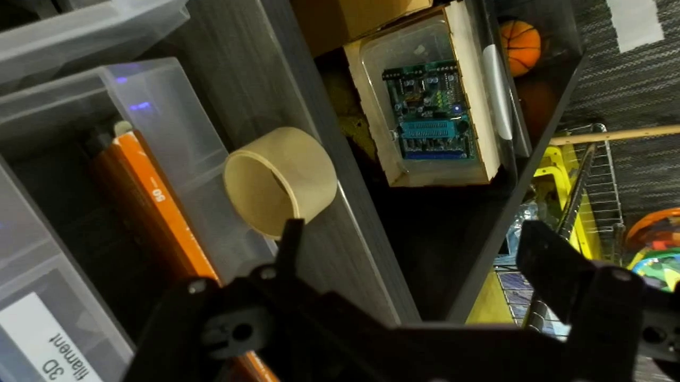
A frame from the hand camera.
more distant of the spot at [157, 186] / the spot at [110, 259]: The spot at [110, 259].
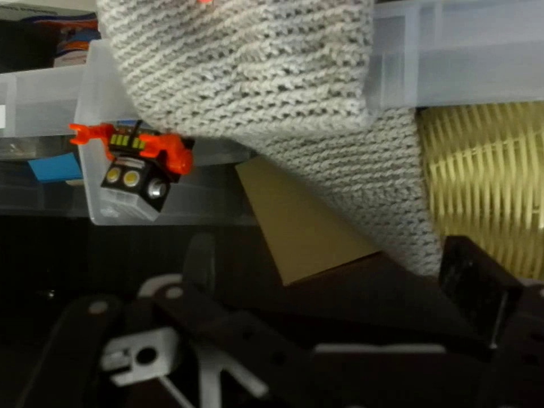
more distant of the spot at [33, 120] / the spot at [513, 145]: The spot at [33, 120].
